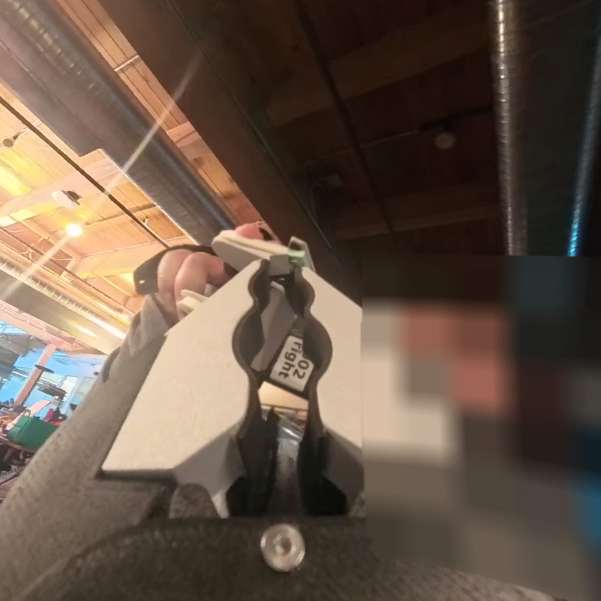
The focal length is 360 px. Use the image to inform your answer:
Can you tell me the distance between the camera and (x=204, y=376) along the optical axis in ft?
0.268

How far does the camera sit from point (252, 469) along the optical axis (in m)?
0.077

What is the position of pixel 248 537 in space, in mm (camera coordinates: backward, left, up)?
(-51, 8, -34)

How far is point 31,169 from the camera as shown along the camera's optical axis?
161.53 inches

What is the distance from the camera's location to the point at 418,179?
119.99 inches

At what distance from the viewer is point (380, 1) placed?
204.0cm

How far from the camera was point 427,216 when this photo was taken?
3.065 m

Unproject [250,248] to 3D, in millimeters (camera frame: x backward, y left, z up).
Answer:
(-181, 26, 26)

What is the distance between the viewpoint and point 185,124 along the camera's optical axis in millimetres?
2995

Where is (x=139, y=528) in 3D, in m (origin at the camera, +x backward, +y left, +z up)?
(-0.054, 0.025, -0.035)

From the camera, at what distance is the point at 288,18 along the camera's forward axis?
7.207 ft

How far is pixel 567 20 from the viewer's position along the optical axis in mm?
1456
